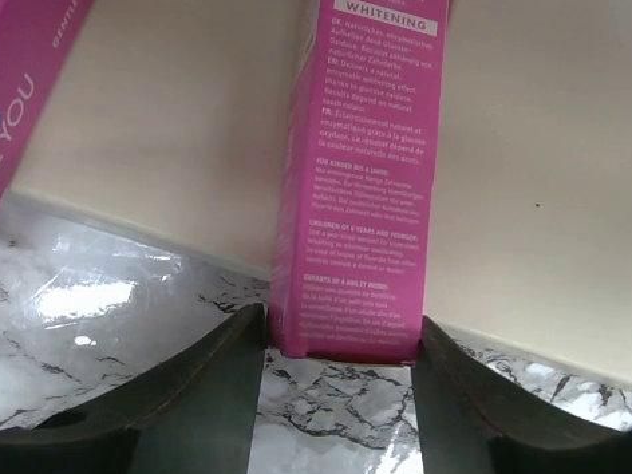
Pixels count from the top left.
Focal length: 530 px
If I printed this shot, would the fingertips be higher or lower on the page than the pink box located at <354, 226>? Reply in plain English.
The fingertips are lower in the shot.

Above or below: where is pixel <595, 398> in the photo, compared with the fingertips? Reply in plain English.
In the photo, pixel <595, 398> is below the fingertips.

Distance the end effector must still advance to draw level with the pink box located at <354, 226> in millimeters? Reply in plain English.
The pink box located at <354, 226> lies ahead of the gripper tips, along the gripper axis, by 7 millimetres.

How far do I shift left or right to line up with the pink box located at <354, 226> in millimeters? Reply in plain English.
The left-right offset of the pink box located at <354, 226> with respect to the end effector is 6 millimetres right.

